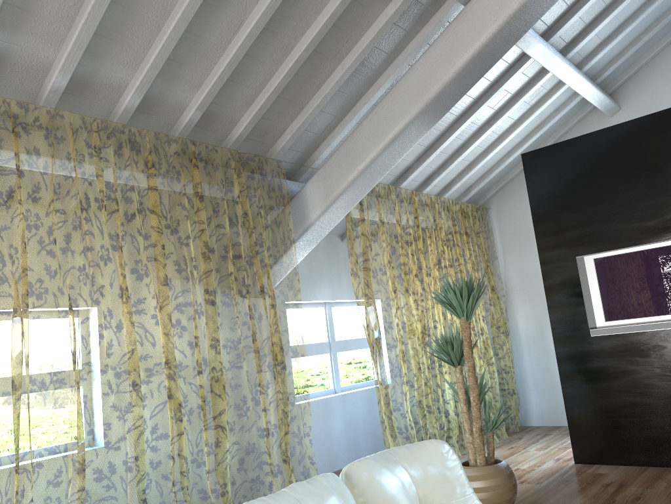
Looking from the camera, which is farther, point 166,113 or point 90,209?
point 90,209

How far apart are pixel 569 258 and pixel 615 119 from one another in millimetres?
2270

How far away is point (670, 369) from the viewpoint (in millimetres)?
4261

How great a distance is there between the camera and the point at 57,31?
291 centimetres

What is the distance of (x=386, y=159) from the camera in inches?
165

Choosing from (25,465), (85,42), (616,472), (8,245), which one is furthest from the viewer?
(8,245)

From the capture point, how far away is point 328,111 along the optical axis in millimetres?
4394

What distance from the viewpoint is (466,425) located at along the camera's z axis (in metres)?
3.93

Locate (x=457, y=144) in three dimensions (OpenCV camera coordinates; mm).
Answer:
(1191, -1056, 5692)

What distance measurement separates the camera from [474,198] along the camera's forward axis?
22.9 ft

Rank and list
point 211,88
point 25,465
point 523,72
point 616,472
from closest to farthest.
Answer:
point 211,88, point 616,472, point 523,72, point 25,465

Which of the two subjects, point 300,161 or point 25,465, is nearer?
point 300,161

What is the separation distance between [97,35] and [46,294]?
19.2ft

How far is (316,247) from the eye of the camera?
19.2ft

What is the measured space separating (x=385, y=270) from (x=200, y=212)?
4.91 meters

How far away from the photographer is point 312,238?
4.68 m

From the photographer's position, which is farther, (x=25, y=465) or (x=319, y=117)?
(x=25, y=465)

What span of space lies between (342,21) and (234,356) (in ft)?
20.7

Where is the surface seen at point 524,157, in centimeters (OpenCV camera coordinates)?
(164, -82, 505)

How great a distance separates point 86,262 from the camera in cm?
793

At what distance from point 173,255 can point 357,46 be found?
18.8 feet

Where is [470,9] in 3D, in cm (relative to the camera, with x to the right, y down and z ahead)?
(85, -153, 366)

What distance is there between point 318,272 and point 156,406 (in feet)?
12.6
